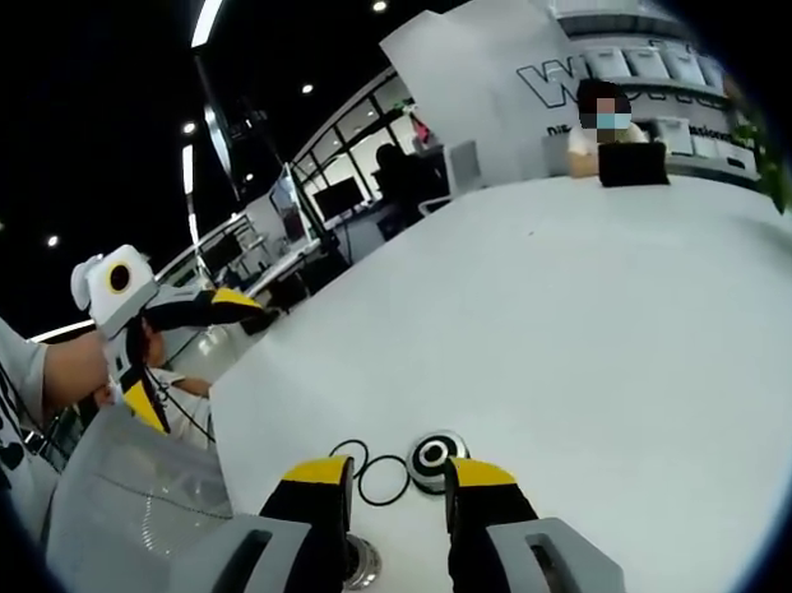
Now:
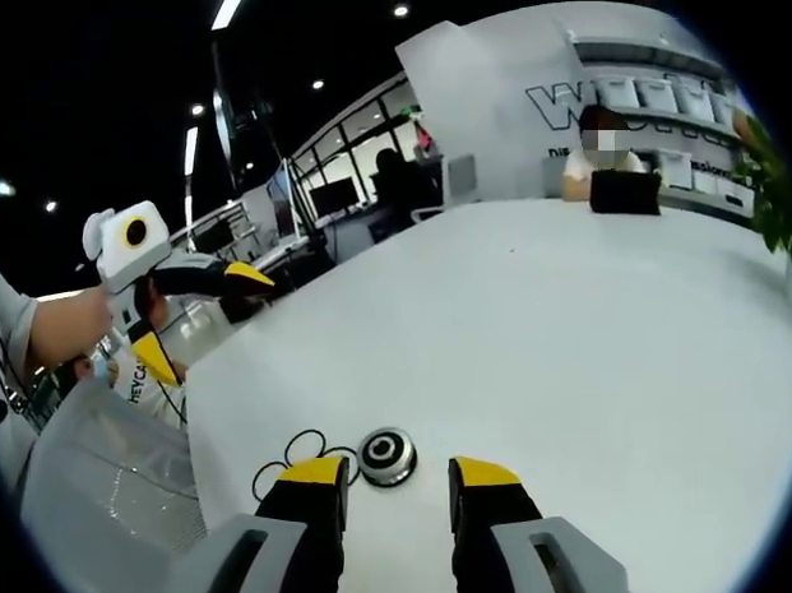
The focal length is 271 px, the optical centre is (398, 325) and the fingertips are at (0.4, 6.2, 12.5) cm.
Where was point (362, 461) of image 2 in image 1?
[413, 468]
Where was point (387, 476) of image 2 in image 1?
[439, 483]
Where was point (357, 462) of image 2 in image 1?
[406, 469]
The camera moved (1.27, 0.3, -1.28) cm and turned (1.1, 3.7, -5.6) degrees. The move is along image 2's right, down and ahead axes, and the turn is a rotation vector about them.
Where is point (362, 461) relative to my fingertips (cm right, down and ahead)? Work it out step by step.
Same point in image 1: (413, 468)
Lens distortion: too large to triangulate
Depth: about 17.2 cm
Right of the camera: about -2.5 cm
Down from the camera: about 9.5 cm
From the fingertips = (right, down, depth) - fingertips = (-2.5, 9.5, 17.2) - (0.4, 6.2, 12.5) = (-2.9, 3.3, 4.7) cm
Would closing now pinch that exact spot? no
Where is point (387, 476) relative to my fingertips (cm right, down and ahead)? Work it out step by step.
Same point in image 1: (439, 483)
Lens distortion: too large to triangulate
Depth: about 16.1 cm
Right of the camera: about -0.8 cm
Down from the camera: about 10.1 cm
From the fingertips = (right, down, depth) - fingertips = (-0.8, 10.1, 16.1) - (0.4, 6.2, 12.5) = (-1.2, 3.9, 3.6) cm
Would closing now pinch that exact spot? no
